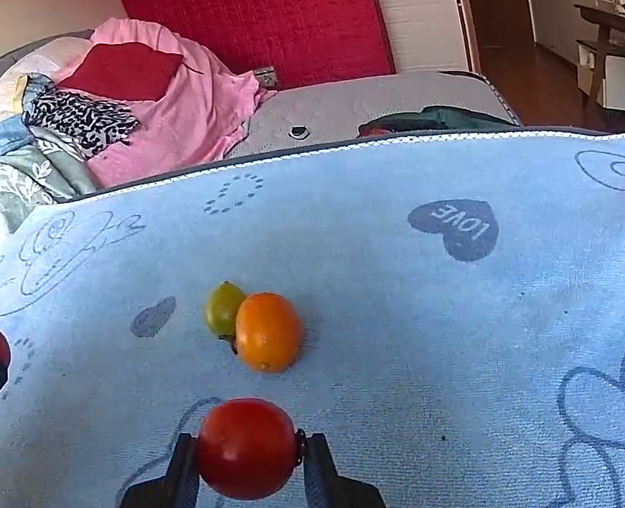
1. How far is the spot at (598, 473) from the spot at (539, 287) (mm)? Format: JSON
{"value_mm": 113}
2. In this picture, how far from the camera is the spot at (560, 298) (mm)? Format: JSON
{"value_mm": 218}
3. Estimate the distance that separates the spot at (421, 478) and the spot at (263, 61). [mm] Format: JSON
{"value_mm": 3090}
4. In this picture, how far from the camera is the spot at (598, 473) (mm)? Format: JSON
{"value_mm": 140}
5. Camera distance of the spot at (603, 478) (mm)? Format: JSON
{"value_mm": 138}
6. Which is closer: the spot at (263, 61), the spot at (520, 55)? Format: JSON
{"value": "spot at (263, 61)"}
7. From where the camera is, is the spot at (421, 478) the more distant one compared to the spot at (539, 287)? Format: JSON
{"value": false}
